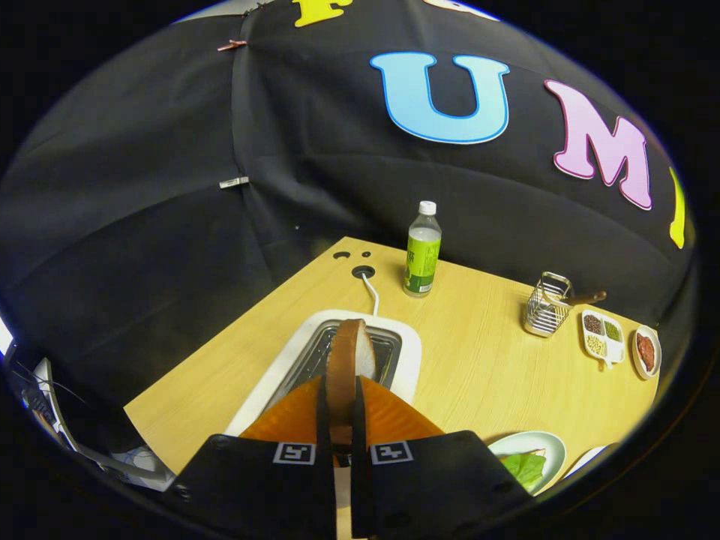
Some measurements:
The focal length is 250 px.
Given point 508,132 and the white toaster at 409,355, the farther one from the lens is point 508,132.
In camera coordinates, point 334,282 has a depth of 0.559 m.
Between point 338,319 and the white toaster at 409,355, the distance is 0.081 m.
